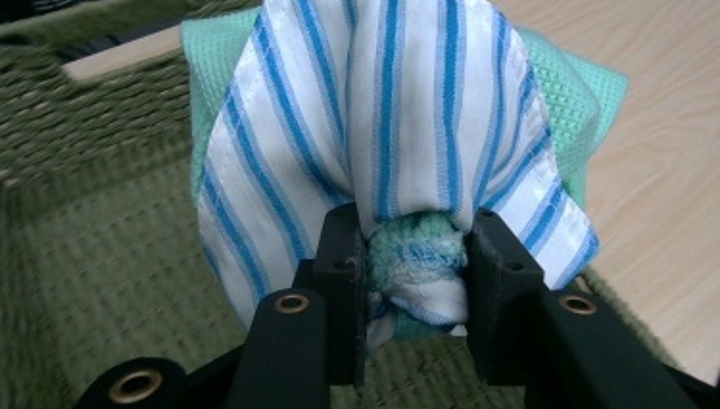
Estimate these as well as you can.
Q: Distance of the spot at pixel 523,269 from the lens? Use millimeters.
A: It's roughly 74 millimeters from the lens.
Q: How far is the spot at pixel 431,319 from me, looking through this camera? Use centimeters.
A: It's about 8.5 centimeters away.
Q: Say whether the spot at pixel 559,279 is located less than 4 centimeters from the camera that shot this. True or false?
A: false
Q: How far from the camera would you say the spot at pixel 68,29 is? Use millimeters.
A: Approximately 257 millimeters.
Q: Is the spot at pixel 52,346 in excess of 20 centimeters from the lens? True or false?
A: true
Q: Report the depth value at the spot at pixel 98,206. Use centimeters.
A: Roughly 31.1 centimeters.
